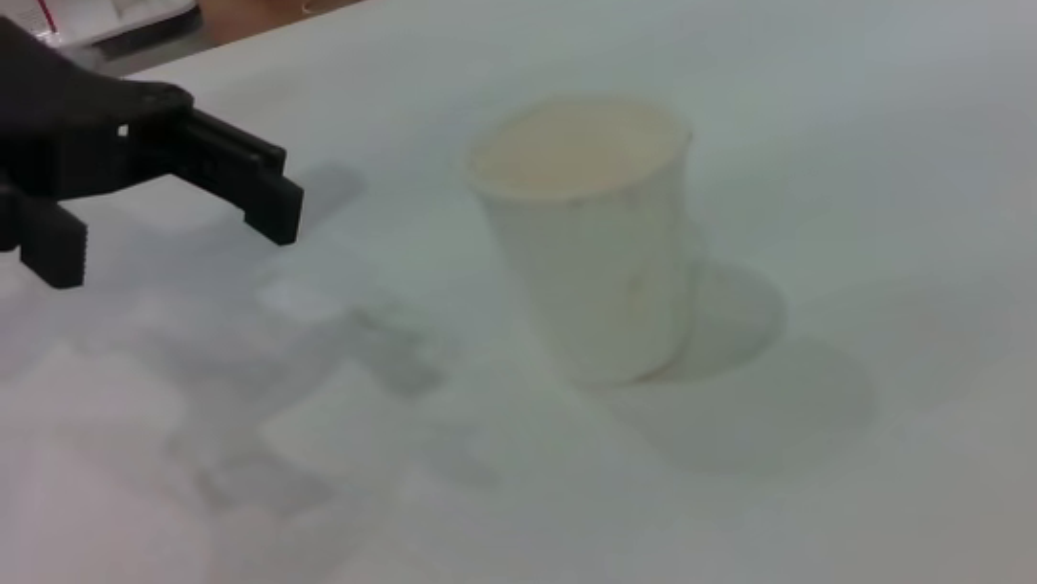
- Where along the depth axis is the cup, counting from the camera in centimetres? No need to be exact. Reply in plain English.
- The z-distance from the camera to the cup is 36 centimetres.
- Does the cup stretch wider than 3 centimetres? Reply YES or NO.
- YES
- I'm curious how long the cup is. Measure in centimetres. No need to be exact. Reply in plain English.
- The estimated length of the cup is 10 centimetres.
